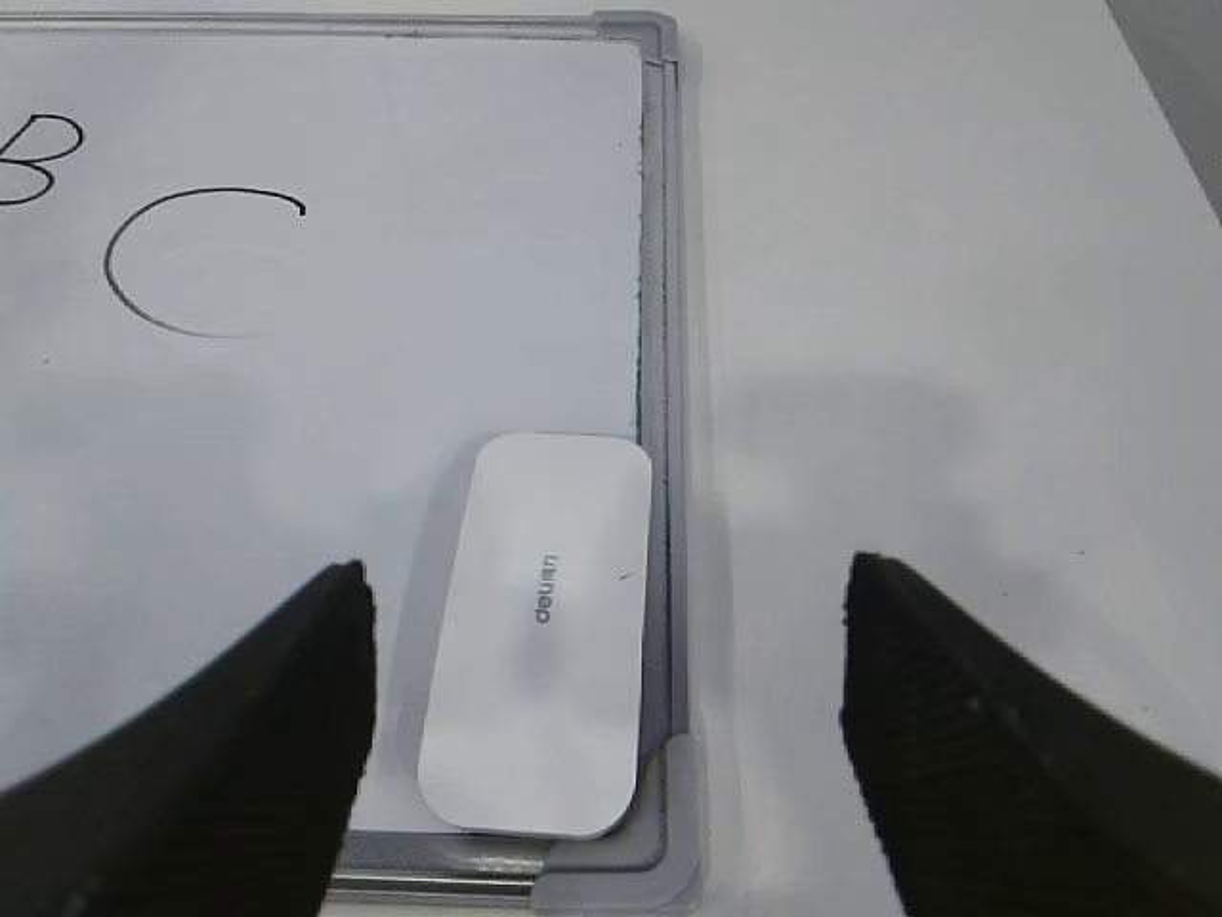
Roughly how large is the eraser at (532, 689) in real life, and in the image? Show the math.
Real size ≈ 13.2 cm
Opposite edges: (524, 834), (548, 434)
Size in the image = √((548 − 524)² + (834 − 434)²) = 401 px
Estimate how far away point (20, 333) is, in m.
0.390
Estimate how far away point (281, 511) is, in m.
0.340
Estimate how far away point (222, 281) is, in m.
0.406
